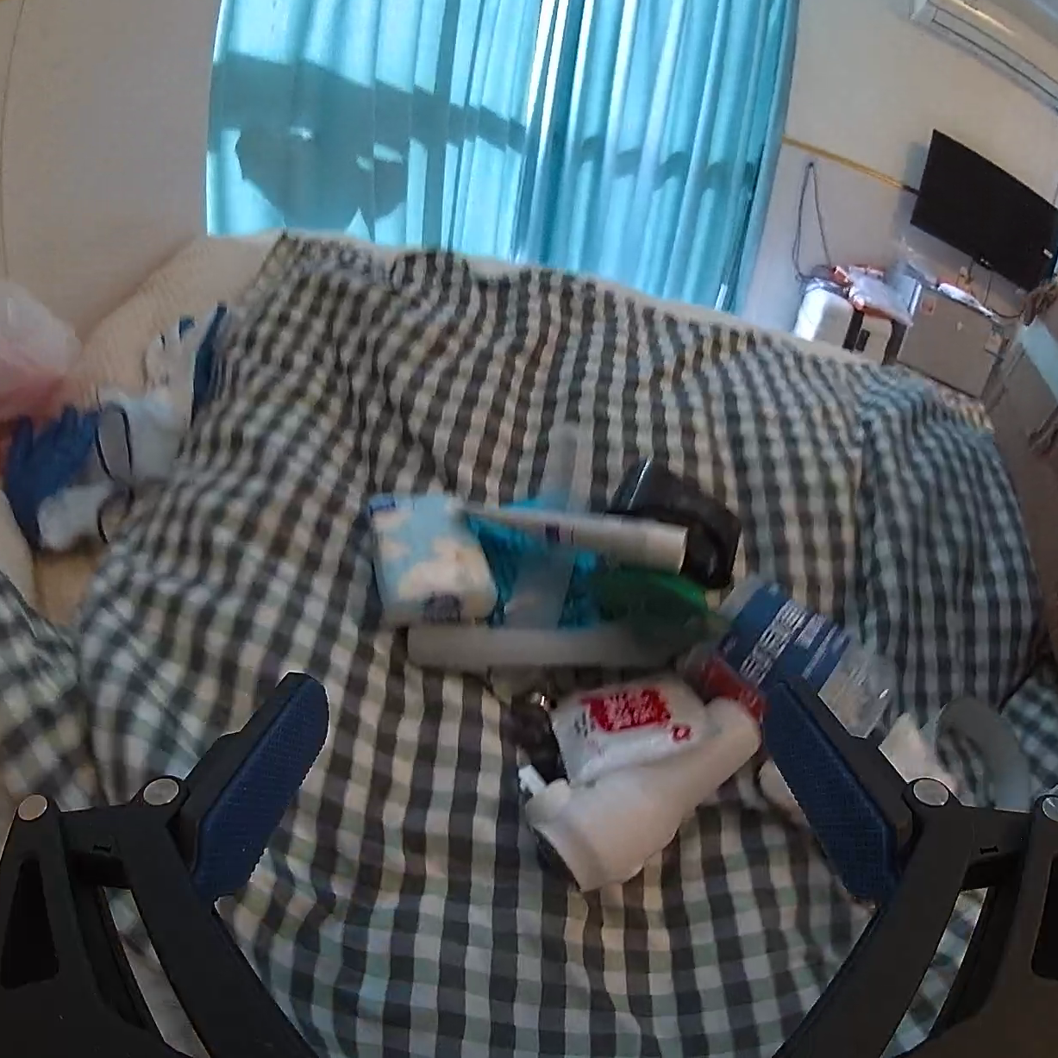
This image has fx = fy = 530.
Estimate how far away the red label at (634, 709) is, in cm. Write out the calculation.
Physical span ≈ 3.3 cm
Endpoints: (590, 716), (667, 704)
Apparent span = sqrt((667 - 590)^2 + (716 - 704)^2) = 78 px
Depth = focal length * physical span / apparent span = 530 * 3.3 / 78 = 22.4 cm
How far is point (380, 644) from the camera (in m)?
0.237
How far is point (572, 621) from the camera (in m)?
0.260
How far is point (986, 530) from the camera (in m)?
0.276
